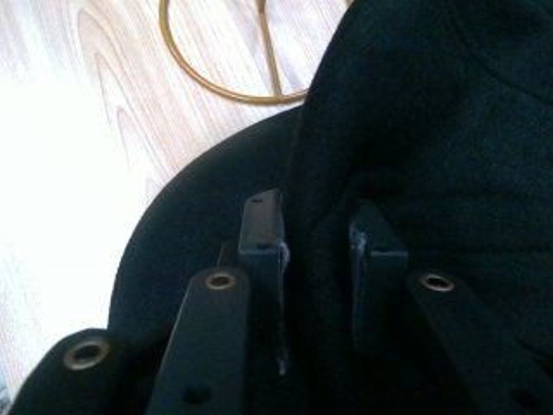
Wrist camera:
Out of the point at x=296, y=33 and the point at x=31, y=127, which is closer in? Answer: point at x=31, y=127
Out of the point at x=2, y=322 and the point at x=220, y=37, which is closer in? Answer: point at x=2, y=322
Out of the point at x=95, y=61 and the point at x=9, y=272, which is closer in? Answer: point at x=9, y=272
camera to the point at x=147, y=120 distance pls
(in inches) Digits only. Answer: 10.9
Taking depth into account, what's the distance between the point at x=296, y=33 and the point at x=95, y=61 in inches? Digits only. Answer: 6.3
